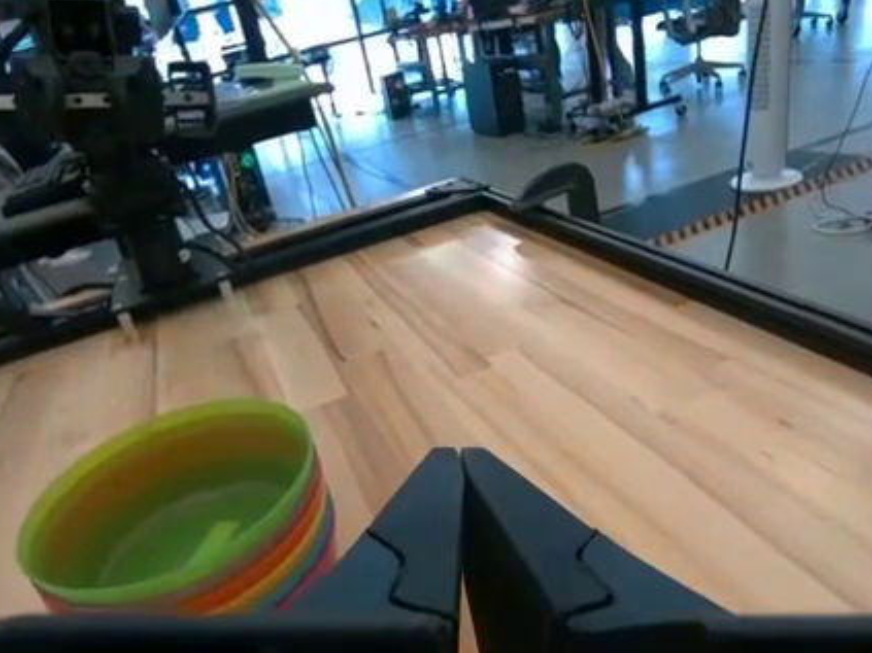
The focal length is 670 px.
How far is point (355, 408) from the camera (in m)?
0.453
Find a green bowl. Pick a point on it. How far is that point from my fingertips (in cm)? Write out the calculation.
Where the fingertips would meet: pixel (468, 472), depth: about 10.9 cm
Green bowl: pixel (172, 505), depth: about 31.7 cm
Ahead = object depth - fingertip depth = 31.7 - 10.9 = 20.8 cm
Right of the fingertips: about -12.1 cm
Down from the fingertips: about 5.1 cm
Total distance = sqrt(ahead^2 + right^2 + down^2) = sqrt(20.8^2 + (-12.1)^2 + 5.1^2) = 24.6 cm
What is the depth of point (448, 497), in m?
0.084
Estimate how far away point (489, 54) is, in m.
4.794
